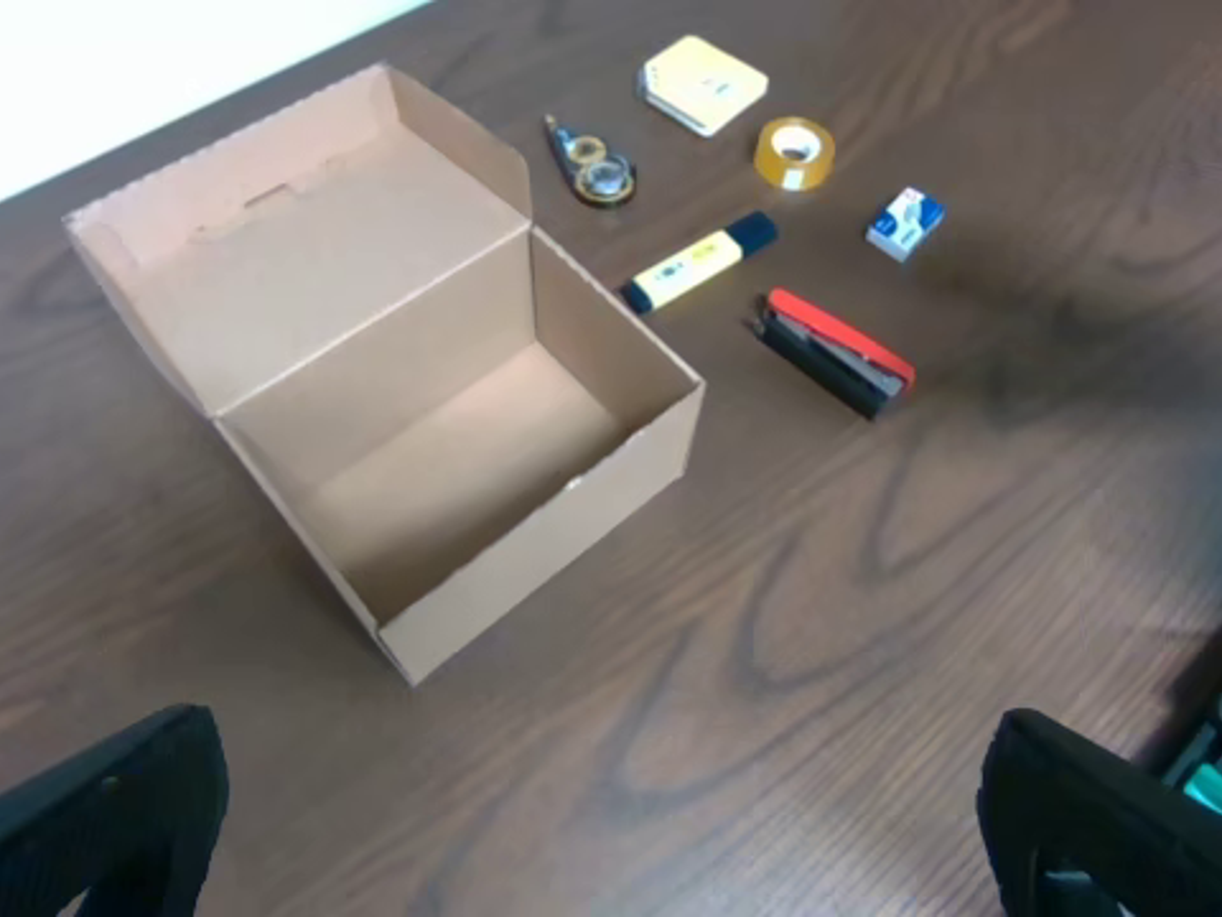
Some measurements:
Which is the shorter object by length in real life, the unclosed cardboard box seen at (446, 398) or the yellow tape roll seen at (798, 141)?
yellow tape roll
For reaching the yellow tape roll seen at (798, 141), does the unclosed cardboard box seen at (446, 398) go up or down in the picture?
up
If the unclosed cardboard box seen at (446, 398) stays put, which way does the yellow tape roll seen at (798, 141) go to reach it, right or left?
left
